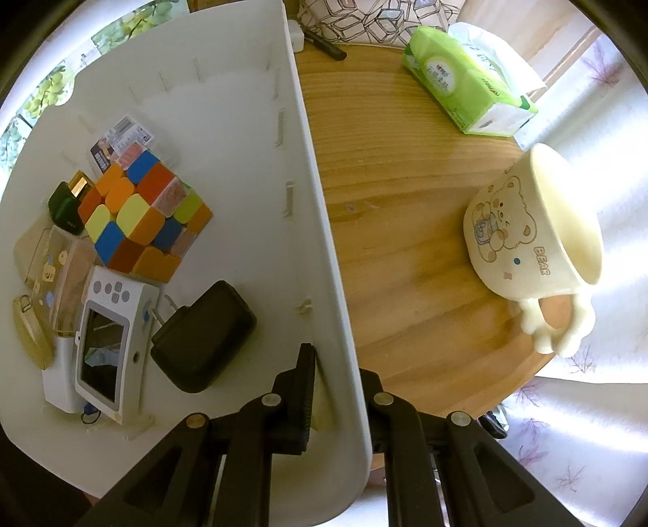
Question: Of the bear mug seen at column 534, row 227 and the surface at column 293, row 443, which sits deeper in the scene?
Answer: the bear mug seen at column 534, row 227

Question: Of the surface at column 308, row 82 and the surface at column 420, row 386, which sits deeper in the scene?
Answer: the surface at column 308, row 82

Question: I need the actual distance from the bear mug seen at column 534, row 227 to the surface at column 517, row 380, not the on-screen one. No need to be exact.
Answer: 30 centimetres

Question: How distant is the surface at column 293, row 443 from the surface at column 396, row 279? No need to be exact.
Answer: 31 centimetres

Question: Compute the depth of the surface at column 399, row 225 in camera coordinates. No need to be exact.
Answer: 37 centimetres

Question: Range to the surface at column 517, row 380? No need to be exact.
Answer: 35 centimetres

